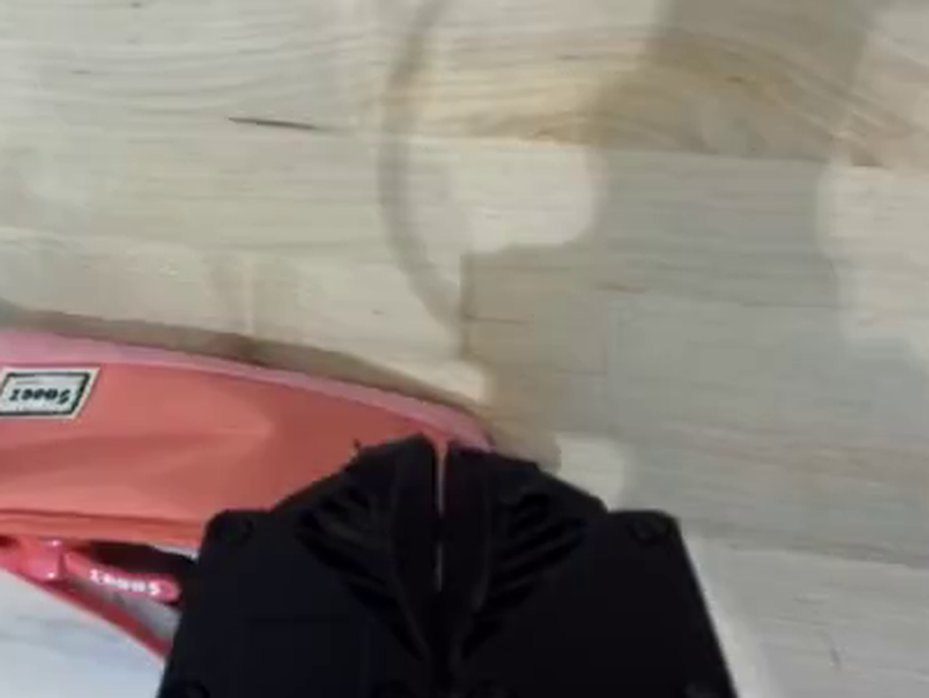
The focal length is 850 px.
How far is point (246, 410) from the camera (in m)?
0.274
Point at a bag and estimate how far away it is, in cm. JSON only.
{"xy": [149, 428], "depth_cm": 27.2}
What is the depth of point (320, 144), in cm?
28.6
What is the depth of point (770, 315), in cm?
28.1
